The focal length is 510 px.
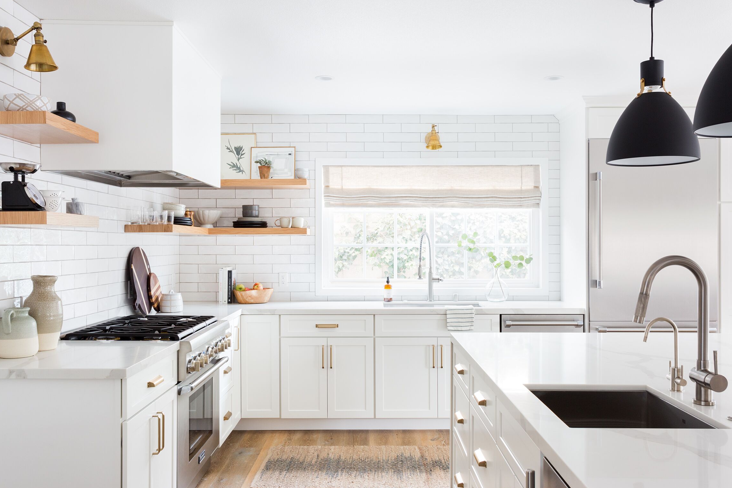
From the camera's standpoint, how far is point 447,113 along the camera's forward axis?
4391 mm

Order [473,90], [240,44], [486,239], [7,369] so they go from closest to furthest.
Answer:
[7,369]
[240,44]
[473,90]
[486,239]

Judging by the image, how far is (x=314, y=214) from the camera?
4438 mm

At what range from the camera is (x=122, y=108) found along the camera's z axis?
2.61 metres

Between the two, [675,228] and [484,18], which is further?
[675,228]

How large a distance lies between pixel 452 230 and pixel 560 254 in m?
0.96

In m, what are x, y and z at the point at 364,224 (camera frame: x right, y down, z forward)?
(-0.02, -0.18, 4.59)

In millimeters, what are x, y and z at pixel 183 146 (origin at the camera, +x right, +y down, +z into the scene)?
(-1007, -537, 2789)

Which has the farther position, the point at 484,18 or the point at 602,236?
the point at 602,236

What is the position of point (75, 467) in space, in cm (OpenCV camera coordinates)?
(-117, 90, 203)

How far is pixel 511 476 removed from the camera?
59.8 inches

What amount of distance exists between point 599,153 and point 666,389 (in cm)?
266

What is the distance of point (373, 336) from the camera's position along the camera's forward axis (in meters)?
3.83

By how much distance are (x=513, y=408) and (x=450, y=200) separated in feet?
10.3

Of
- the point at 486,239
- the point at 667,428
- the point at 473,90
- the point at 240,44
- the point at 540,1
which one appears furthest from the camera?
the point at 486,239

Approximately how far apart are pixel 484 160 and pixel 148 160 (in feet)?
9.46

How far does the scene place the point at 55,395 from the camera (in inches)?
79.7

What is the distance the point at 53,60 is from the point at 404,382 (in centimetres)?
297

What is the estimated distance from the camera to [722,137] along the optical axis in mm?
1589

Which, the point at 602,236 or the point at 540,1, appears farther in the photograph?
the point at 602,236

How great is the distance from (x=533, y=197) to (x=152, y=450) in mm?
3566

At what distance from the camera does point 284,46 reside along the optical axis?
115 inches

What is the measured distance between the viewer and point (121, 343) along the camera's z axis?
2487 millimetres
